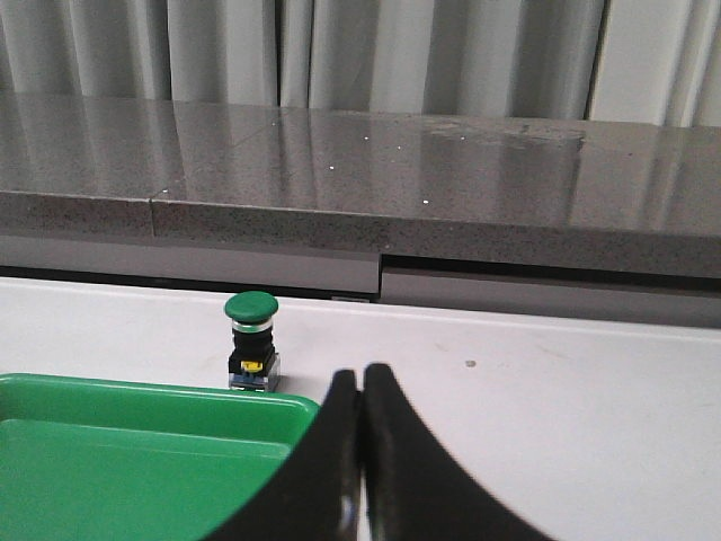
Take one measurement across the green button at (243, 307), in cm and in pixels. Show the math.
True span ~ 3.7 cm
Edges: (224, 307), (277, 307)
Span in the image = 277 - 224 = 53 px
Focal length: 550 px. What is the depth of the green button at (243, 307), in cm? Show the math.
Distance from the camera = focal length * true span / span in the image = 550 * 3.7 / 53 = 38.4 cm
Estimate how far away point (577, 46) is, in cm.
95.6
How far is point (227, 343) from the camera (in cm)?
49.1
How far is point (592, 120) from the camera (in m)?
1.00
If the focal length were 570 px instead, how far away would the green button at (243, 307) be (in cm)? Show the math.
Distance from the camera = focal length * true span / span in the image = 570 * 3.7 / 53 = 39.8 cm
